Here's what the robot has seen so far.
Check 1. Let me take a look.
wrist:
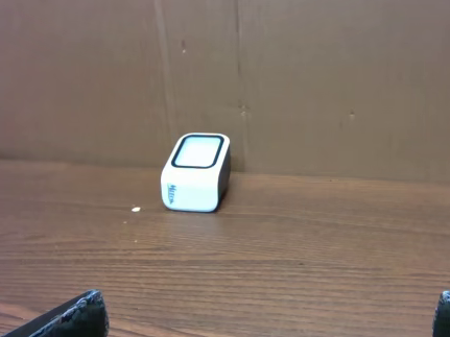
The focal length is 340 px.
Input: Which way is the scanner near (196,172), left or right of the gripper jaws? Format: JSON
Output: {"estimate": "left"}
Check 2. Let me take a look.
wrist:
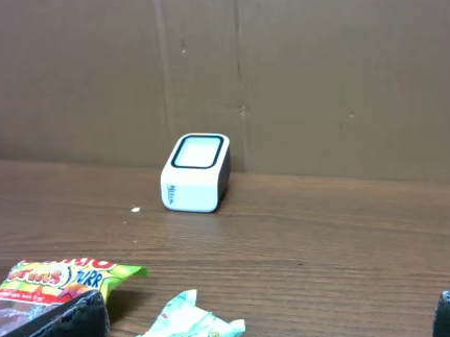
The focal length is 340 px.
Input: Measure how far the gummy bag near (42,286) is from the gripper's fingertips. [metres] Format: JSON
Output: {"estimate_m": 0.304}
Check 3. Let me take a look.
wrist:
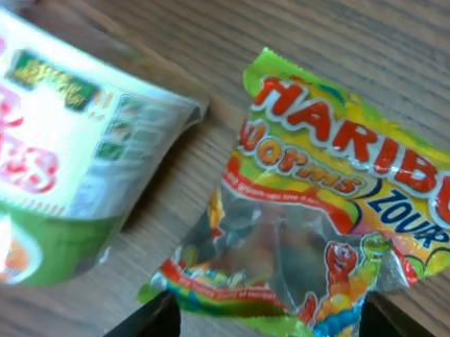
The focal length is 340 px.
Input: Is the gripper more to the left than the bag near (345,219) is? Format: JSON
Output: {"estimate": true}
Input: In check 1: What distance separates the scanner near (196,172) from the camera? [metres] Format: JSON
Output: {"estimate_m": 0.506}
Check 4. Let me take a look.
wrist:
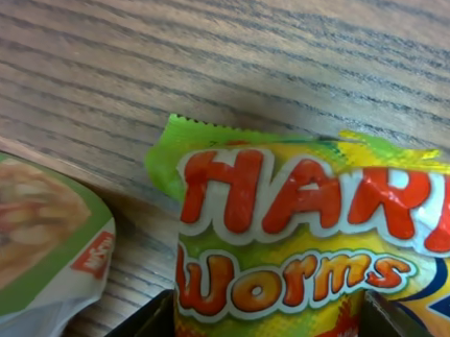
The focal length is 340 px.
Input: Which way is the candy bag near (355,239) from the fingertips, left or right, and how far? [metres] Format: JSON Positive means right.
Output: {"right_m": 0.022}
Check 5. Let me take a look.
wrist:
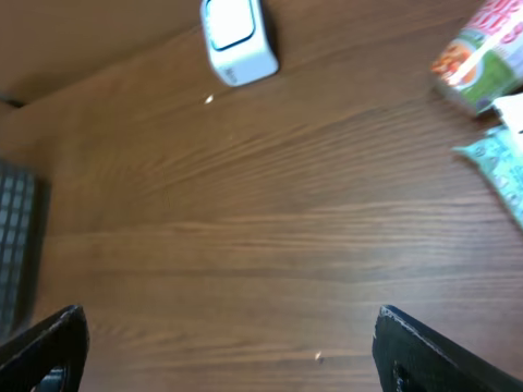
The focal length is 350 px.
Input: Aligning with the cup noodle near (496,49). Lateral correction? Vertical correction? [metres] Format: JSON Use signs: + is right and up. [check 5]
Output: {"right_m": 0.237, "up_m": 0.059}
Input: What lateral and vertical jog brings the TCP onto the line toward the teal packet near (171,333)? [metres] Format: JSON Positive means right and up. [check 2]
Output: {"right_m": -0.074, "up_m": -0.138}
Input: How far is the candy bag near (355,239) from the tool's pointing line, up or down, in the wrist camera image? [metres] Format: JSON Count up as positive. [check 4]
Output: {"up_m": 0.024}
